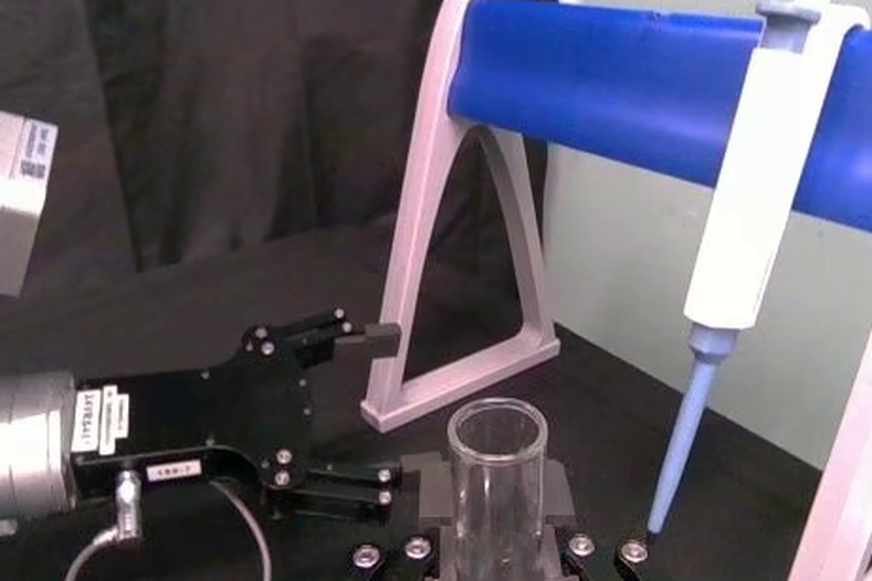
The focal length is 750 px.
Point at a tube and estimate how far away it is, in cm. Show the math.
Position in the image: (499, 432)
Edges: (455, 516), (542, 516)
Apparent size = 542 - 455 = 87 px
Physical size ~ 1.6 cm
Distance = focal length * physical size / apparent size = 750 * 1.6 / 87 = 13.8 cm
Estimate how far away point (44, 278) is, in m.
0.69
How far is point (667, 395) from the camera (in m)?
0.54
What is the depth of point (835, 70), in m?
0.27
